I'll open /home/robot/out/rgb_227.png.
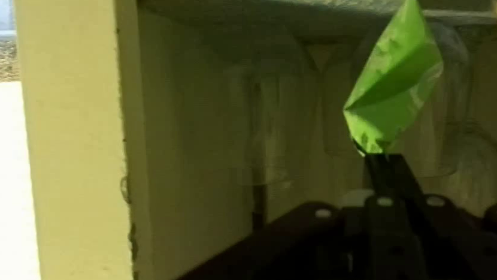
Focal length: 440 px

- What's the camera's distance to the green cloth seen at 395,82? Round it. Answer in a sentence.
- Looking through the camera, the green cloth seen at 395,82 is about 0.16 m away.
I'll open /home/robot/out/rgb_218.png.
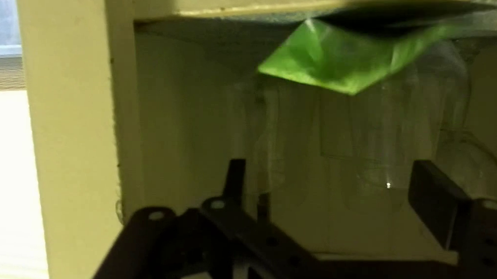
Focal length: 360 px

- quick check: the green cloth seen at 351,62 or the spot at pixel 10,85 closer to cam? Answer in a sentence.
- Looking at the green cloth seen at 351,62 and the spot at pixel 10,85, the camera sits closer to the green cloth seen at 351,62.
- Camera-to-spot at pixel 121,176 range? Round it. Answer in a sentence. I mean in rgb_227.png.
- The spot at pixel 121,176 lies at roughly 0.20 m from the camera.
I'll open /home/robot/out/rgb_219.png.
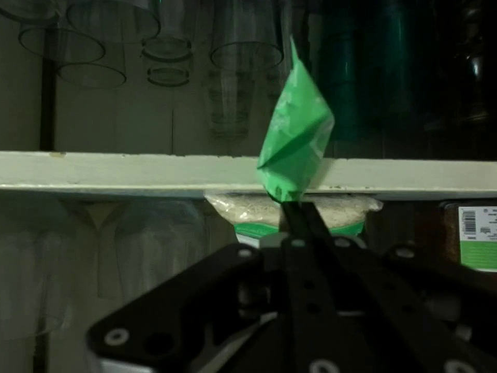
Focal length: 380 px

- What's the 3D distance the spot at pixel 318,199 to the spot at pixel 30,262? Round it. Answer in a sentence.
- distance from the spot at pixel 318,199 to the spot at pixel 30,262 is roughly 0.26 m
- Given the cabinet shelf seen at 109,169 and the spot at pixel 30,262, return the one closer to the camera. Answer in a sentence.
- Of the cabinet shelf seen at 109,169 and the spot at pixel 30,262, the lower depth value goes to the cabinet shelf seen at 109,169.
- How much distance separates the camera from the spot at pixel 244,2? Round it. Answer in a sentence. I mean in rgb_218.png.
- The camera is separated from the spot at pixel 244,2 by 0.16 m.
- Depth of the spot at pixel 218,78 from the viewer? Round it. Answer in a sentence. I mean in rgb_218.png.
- The distance from the camera to the spot at pixel 218,78 is 0.29 m.
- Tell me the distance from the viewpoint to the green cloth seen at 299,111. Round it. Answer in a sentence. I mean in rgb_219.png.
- The green cloth seen at 299,111 appears at a camera distance of 0.16 m.
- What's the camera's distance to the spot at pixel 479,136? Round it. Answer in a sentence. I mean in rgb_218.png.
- Seen from the camera, the spot at pixel 479,136 lies at a depth of 0.38 m.
